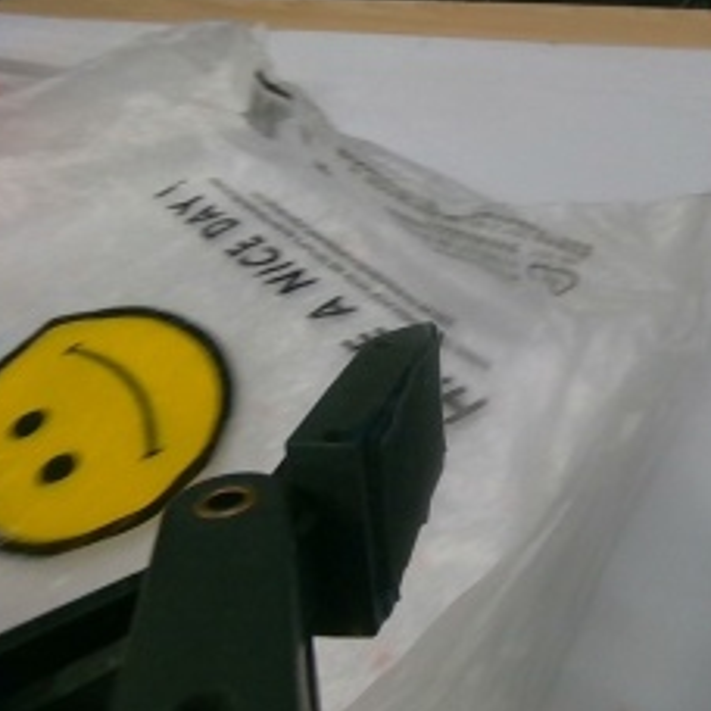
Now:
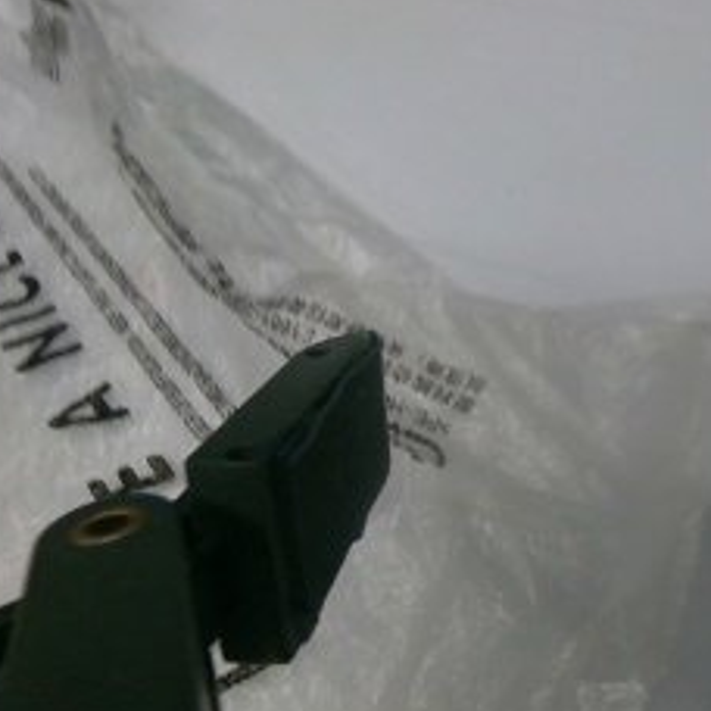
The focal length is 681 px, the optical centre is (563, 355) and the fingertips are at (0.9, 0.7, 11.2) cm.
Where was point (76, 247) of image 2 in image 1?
[297, 232]
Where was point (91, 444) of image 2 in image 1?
[337, 324]
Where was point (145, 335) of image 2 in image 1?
[356, 272]
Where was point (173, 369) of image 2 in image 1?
[379, 287]
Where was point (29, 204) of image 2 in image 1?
[258, 212]
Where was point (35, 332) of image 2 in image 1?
[284, 274]
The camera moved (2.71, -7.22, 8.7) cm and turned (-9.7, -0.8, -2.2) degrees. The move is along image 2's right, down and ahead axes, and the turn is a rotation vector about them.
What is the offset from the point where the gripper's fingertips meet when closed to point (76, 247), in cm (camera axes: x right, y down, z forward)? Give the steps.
In image 1: (297, 232)
Lens distortion: small
With the camera's turn undone = (297, 232) rotated by (9.7, 0.8, 2.2) degrees = (303, 98)
Parallax in x = 303 - 76 = 227 px
Pixels from centre = 303 - 563 = -260 px
Depth = (focal length × move right - pixels from centre × move ahead) / parallax = (681 × 2.71 - (-260) × 8.7) / 227 = (1845.51 - (-2262)) / 227 = 4107.51 / 227 = 18.1 cm
Right of the camera ≈ -13.1 cm
Down from the camera ≈ -2.9 cm
Offset = (right, down, depth) - fingertips = (-13.1, -2.9, 18.1) - (0.9, 0.7, 11.2) = (-14.0, -3.6, 6.9) cm
Is that point where the fingertips would close? no
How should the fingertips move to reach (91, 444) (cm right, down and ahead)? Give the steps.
In image 1: (337, 324)
Lens distortion: small
With the camera's turn undone = (337, 324) rotated by (9.7, 0.8, 2.2) degrees = (346, 198)
Parallax in x = 346 - 91 = 255 px
Pixels from centre = 346 - 563 = -217 px
Depth = (focal length × move right - pixels from centre × move ahead) / parallax = (681 × 2.71 - (-217) × 8.7) / 255 = (1845.51 - (-1887.9)) / 255 = 3733.41 / 255 = 14.6 cm
Right of the camera = (x - centre x) × depth / focal length = (91 - 563) × 14.6 / 681 = -10.1 cm
Down from the camera = (y - centre y) × depth / focal length = (444 - 355) × 14.6 / 681 = 1.9 cm
Offset = (right, down, depth) - fingertips = (-10.1, 1.9, 14.6) - (0.9, 0.7, 11.2) = (-11.0, 1.2, 3.4) cm
Is that point where the fingertips would close? no
